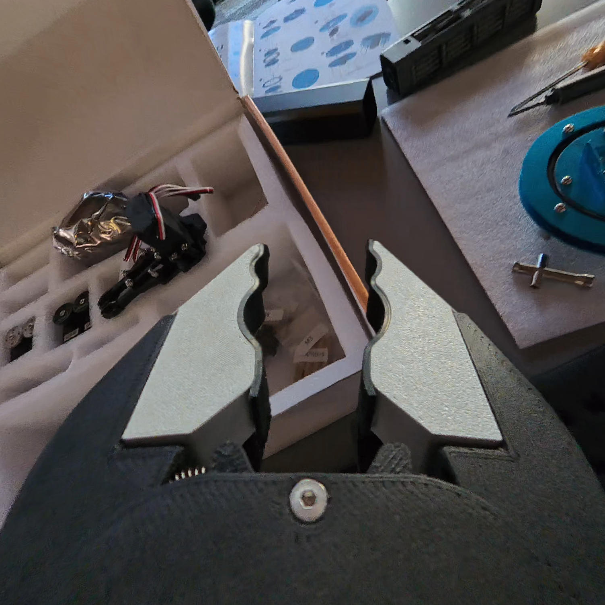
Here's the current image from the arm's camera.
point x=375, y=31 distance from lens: 0.390 meters.
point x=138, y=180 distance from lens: 0.325 meters.
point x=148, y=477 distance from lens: 0.061 meters.
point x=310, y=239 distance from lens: 0.226 meters.
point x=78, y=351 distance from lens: 0.276 meters.
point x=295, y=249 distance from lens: 0.266 meters.
